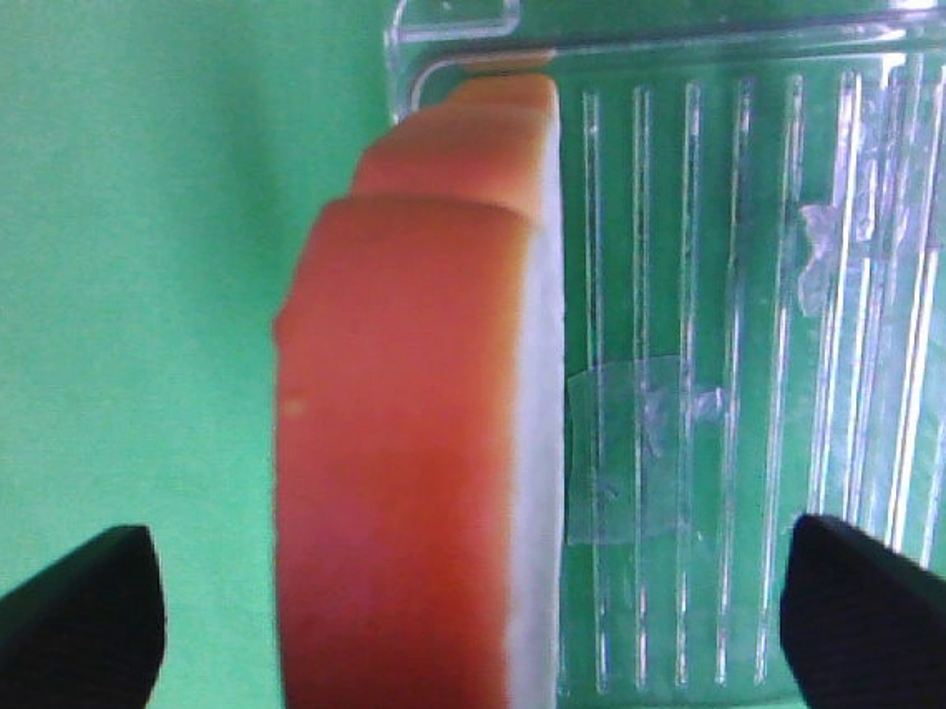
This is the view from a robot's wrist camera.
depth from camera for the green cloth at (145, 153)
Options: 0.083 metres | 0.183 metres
0.183 metres
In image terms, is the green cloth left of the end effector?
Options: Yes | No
Yes
